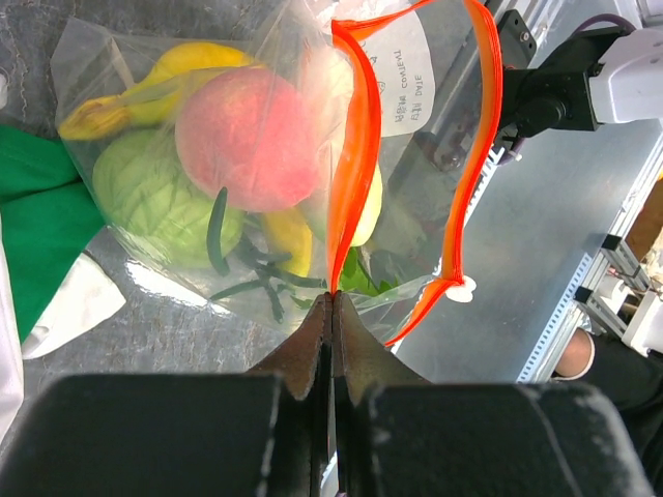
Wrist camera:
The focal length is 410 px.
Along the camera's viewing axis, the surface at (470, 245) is 55.1 centimeters out.
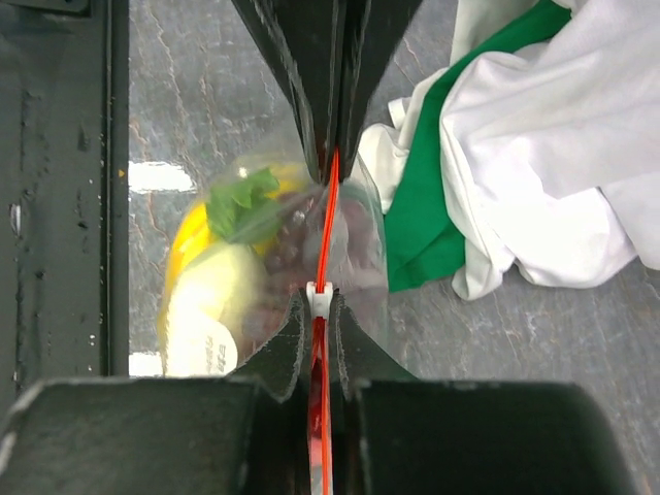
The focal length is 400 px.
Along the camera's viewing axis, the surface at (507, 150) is 32.8 centimeters out.
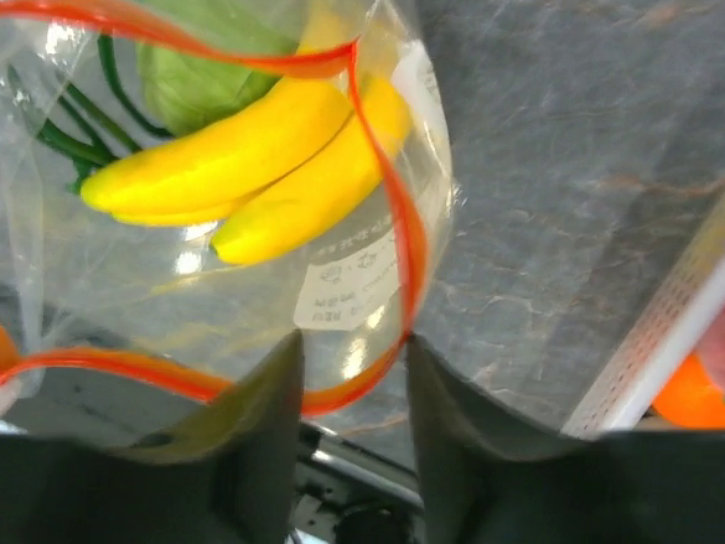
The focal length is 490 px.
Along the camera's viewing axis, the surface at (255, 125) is 21.7 centimeters out.
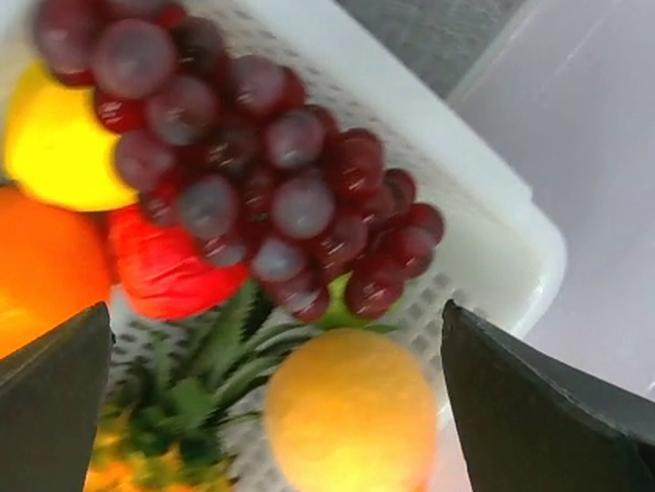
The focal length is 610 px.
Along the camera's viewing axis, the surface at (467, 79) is 34.8 centimeters out.
